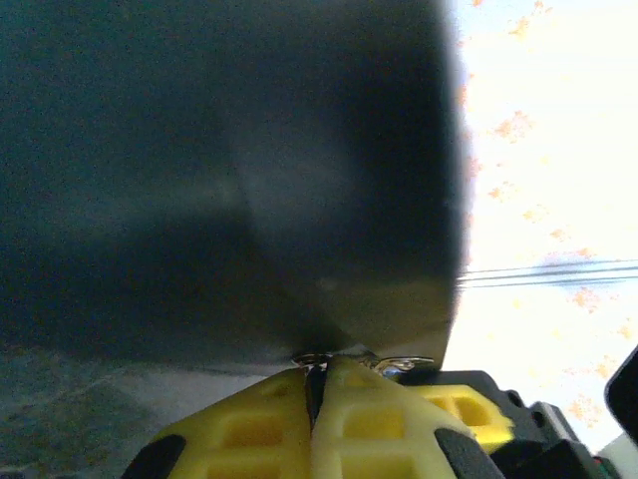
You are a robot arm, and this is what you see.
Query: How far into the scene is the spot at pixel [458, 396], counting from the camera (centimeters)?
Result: About 13 centimeters.
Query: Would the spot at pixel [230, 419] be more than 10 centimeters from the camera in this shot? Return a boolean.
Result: false
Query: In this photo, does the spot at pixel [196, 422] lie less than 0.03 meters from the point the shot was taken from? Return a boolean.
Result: false
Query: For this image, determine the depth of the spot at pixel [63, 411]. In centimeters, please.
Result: 8 centimeters.
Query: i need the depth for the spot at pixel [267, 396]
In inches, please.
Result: Roughly 3 inches from the viewpoint.
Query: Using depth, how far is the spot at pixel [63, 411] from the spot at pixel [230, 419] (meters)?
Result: ~0.04 meters
